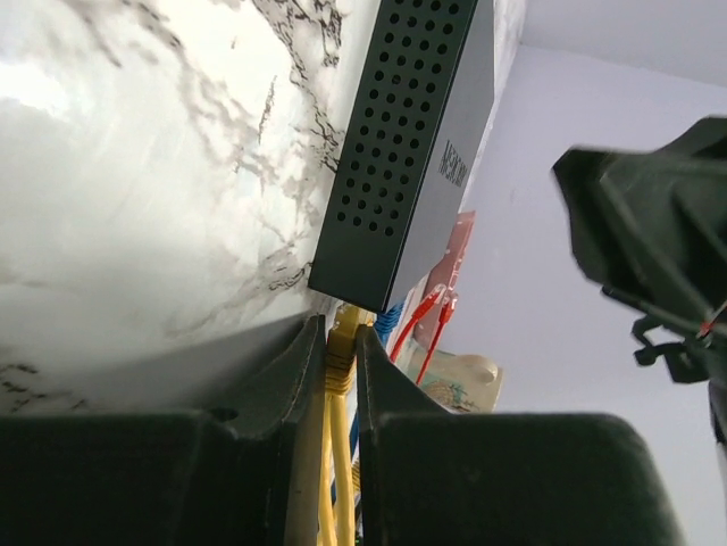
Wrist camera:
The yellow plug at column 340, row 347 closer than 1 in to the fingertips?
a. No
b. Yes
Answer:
b
